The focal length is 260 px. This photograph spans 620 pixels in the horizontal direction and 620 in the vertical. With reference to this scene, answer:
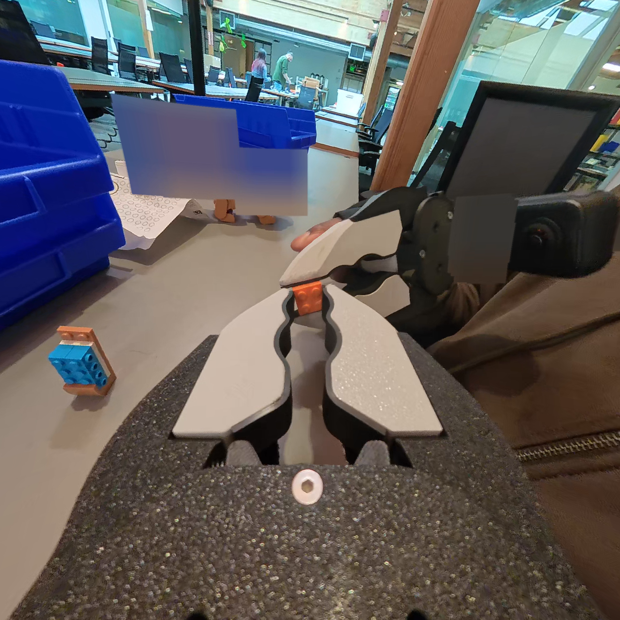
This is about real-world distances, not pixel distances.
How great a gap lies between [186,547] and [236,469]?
0.013m

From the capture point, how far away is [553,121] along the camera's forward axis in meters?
0.520

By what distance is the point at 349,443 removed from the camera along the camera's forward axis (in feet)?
0.240

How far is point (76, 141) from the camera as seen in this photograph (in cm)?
20.1

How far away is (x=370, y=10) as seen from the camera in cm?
498.5

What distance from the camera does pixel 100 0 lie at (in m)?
4.676

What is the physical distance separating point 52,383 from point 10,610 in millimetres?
109

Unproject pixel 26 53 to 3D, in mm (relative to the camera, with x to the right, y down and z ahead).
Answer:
(-2213, -2003, 2033)

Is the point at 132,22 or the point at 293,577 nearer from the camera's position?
the point at 293,577

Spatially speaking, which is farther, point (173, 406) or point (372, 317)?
point (372, 317)

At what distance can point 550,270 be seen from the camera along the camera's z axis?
0.146 meters

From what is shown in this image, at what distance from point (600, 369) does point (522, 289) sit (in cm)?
11.2

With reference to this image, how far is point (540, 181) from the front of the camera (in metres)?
0.569

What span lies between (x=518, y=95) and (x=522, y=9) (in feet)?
16.526

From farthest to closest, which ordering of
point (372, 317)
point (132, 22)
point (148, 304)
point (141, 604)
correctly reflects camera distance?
point (132, 22) > point (148, 304) > point (372, 317) > point (141, 604)

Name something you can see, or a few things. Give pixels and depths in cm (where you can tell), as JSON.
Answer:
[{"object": "blue-and-brown brick assembly", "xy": [82, 360], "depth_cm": 14.4}, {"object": "large blue bin", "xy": [50, 201], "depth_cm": 17.7}, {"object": "white printed sheet", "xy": [147, 214], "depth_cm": 29.8}, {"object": "small orange studded plastic brick", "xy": [308, 298], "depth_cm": 13.8}, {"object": "tan toy animal", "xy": [228, 211]}, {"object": "grey worktop", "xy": [168, 302], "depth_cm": 24.4}]

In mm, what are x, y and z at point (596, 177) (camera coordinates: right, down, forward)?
(3339, -1542, 3034)

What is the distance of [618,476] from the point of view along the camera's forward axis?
0.120m
